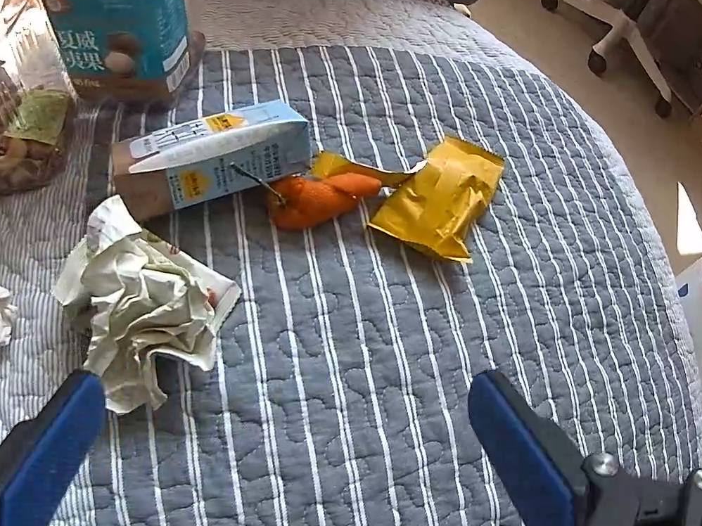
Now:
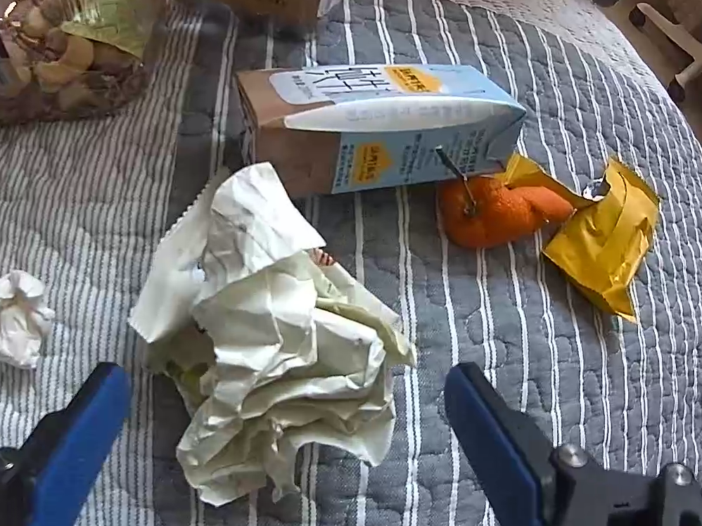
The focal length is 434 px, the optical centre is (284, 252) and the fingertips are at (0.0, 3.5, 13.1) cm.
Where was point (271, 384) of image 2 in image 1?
[125, 314]
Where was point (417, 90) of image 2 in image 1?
[223, 129]
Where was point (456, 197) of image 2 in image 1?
[270, 196]
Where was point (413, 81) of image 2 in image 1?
[224, 123]
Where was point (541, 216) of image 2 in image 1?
[347, 195]
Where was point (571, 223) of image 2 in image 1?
[393, 196]
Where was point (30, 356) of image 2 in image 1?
[5, 336]
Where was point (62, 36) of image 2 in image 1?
[6, 139]
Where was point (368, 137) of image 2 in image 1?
[185, 168]
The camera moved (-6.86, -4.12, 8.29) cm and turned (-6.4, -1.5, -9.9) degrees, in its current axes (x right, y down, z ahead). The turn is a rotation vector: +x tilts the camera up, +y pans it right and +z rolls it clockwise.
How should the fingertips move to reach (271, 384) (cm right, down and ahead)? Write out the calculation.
Same point in image 1: (125, 314)
Lens distortion: small
Without the rotation = (125, 314) rotated by (6.4, 1.5, 9.9) degrees = (135, 238)
Shift in y = 238 − 384 = -146 px
Pixels from centre = 238 − 252 = -14 px
Depth = (focal length × move down − pixels from centre × move ahead) / shift = (434 × (-4.12) − (-14) × 8.29) / (-146) = (-1788.08 − (-116.06)) / (-146) = -1672.02 / (-146) = 11.5 cm
Right of the camera = (x − centre x) × depth / focal length = (271 − 284) × 11.5 / 434 = -0.3 cm
Down from the camera = (y − centre y) × depth / focal length = (384 − 252) × 11.5 / 434 = 3.5 cm
From the fingertips = (right, down, depth) − fingertips = (-0.3, 3.5, 11.5) − (0.0, 3.5, 13.1) = (-0.3, 0.0, -1.6) cm
Between the fingers? yes
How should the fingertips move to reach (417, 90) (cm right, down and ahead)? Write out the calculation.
Same point in image 1: (223, 129)
Lens distortion: too large to triangulate
Estimated depth ≈ 16.2 cm
Right of the camera ≈ 5.4 cm
Down from the camera ≈ -6.6 cm
From the fingertips = (right, down, depth) − fingertips = (5.4, -6.6, 16.2) − (0.0, 3.5, 13.1) = (5.4, -10.1, 3.1) cm
Between the fingers? no
